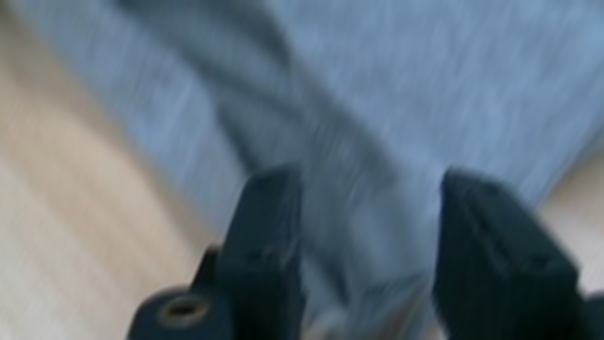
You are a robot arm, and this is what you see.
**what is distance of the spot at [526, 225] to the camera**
3.1 inches

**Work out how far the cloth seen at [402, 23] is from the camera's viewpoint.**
6.5 inches

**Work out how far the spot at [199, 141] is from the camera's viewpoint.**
5.5 inches

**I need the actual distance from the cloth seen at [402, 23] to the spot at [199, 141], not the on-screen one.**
2.6 inches

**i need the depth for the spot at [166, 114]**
5.9 inches

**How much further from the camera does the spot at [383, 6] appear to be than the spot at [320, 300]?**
2.2 inches

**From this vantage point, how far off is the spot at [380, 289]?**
4.2 inches

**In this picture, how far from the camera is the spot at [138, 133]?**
6.1 inches

